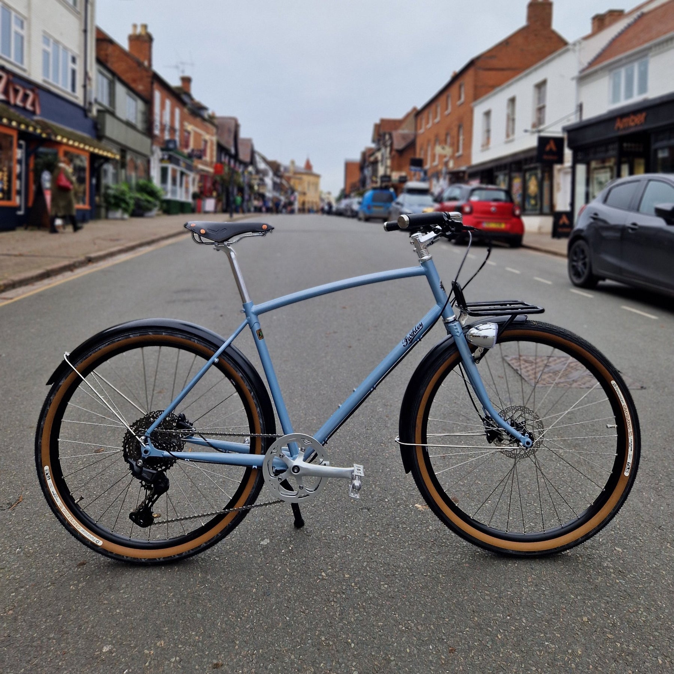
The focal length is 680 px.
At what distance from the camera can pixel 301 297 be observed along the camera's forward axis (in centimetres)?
256

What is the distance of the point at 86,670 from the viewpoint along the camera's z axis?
78.7 inches

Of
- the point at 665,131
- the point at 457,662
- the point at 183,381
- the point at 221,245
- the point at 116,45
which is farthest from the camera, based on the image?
the point at 116,45

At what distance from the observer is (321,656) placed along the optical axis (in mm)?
2066

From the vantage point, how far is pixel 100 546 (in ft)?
8.48

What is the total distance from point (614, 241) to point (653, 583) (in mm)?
7700

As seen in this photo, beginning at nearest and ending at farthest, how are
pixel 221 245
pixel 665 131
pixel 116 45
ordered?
pixel 221 245 → pixel 665 131 → pixel 116 45

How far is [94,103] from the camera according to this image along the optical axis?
26.1 m

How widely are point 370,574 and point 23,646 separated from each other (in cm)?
118

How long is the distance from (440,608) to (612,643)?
54cm

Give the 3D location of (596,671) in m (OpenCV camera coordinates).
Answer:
(0.77, 0.99, 2.01)

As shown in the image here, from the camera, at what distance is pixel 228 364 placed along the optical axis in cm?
254

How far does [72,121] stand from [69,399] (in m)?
24.3

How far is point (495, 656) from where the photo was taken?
2.07 meters

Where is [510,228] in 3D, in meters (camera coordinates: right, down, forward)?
(4.85, -3.03, 18.91)

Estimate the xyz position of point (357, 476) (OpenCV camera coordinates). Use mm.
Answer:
(75, 527, 2553)

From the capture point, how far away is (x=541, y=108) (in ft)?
95.6

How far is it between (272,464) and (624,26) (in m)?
27.6

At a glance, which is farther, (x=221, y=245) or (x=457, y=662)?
(x=221, y=245)

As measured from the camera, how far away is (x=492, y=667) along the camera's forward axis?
6.66 feet

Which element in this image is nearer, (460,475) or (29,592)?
(29,592)

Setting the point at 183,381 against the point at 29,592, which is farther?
the point at 183,381

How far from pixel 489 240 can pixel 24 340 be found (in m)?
5.12
